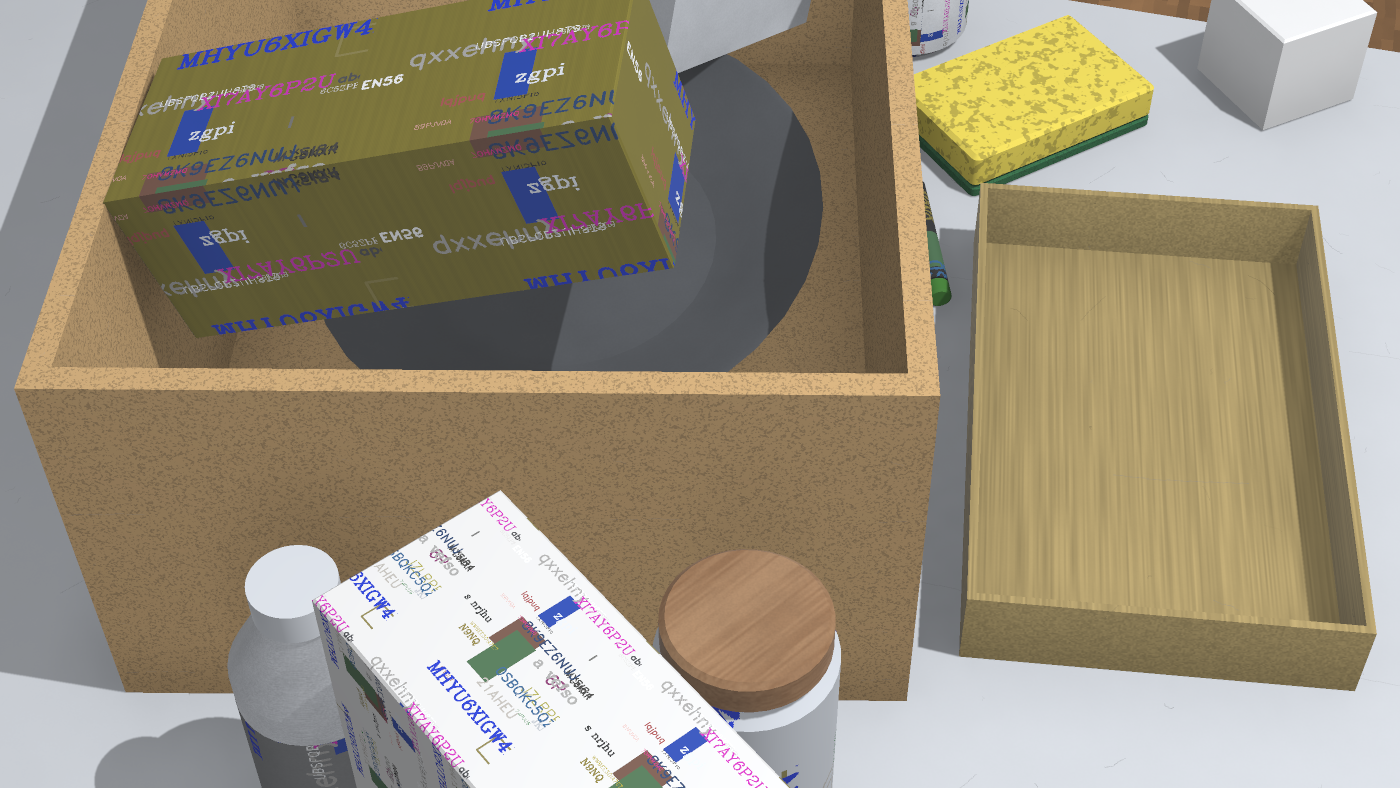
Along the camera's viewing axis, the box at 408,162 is 69.8 centimetres out.
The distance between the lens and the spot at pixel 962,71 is 100.8 centimetres.
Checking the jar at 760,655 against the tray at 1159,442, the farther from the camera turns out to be the tray.
